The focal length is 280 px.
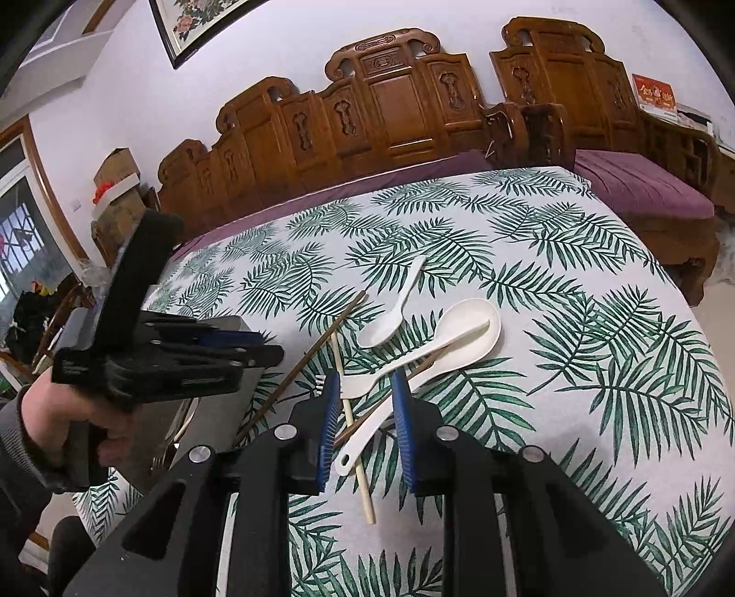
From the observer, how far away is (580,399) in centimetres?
15.2

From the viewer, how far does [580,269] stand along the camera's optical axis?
23.5 cm

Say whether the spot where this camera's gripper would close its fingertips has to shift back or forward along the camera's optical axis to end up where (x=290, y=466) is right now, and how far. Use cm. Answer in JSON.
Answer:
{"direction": "back", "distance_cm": 6.3}

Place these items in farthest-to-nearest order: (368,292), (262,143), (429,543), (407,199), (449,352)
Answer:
(262,143)
(407,199)
(368,292)
(449,352)
(429,543)

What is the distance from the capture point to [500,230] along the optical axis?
0.33 metres

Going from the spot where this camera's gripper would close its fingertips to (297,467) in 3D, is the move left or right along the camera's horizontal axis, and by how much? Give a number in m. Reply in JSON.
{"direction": "left", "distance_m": 0.019}

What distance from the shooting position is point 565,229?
290 mm

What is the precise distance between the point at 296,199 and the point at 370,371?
1.19 meters

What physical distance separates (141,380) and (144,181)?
2435 mm

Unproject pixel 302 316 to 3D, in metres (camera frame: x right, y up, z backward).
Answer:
(-0.075, -0.007, -0.332)

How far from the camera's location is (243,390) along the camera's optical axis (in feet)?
0.82

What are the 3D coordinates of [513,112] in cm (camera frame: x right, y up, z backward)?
(33.8, 45.3, -46.5)

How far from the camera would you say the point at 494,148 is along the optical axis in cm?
79.9

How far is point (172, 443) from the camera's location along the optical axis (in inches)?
9.08

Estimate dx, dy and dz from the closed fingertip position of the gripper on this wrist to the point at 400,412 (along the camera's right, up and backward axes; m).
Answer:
(0.011, 0.000, 0.034)

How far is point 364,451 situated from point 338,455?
1.9cm

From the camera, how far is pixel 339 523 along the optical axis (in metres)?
0.15

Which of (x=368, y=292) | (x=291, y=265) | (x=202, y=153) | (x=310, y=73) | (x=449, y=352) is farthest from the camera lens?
(x=202, y=153)

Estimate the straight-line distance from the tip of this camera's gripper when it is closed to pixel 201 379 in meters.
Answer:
0.09

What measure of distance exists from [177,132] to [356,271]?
6.157 ft

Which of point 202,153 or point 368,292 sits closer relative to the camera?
point 368,292

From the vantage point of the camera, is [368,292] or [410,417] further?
[368,292]

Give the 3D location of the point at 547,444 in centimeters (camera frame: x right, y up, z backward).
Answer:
(11.9, -8.8, -14.2)

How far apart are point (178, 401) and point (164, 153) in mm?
2018

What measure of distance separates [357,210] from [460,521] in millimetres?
551

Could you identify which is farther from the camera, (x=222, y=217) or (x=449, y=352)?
(x=222, y=217)

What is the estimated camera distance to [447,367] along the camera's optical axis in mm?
207
